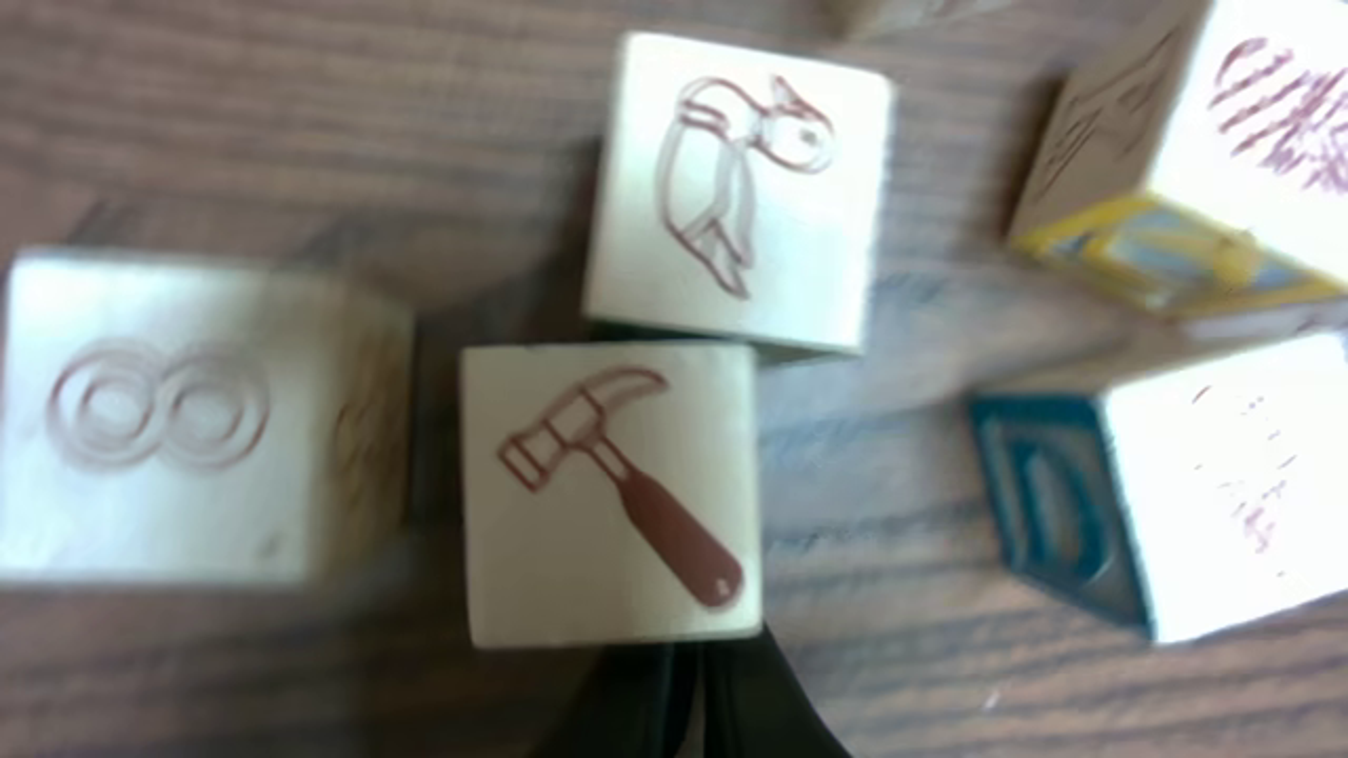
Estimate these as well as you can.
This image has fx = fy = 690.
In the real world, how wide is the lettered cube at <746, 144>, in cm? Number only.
2.8

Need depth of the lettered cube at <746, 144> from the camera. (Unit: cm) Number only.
6.9

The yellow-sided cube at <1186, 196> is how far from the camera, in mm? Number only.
77

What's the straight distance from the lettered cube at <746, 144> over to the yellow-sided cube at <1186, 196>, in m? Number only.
0.052

